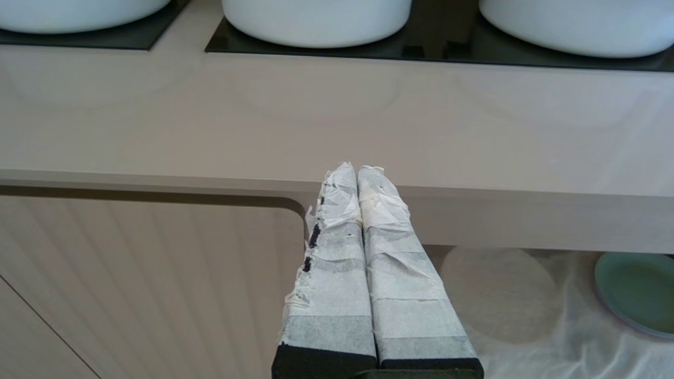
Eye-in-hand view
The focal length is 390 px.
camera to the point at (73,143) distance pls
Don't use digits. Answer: four hundred four millimetres
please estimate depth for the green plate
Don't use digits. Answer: seven hundred seventy-seven millimetres
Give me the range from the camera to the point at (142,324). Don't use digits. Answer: five hundred forty-nine millimetres
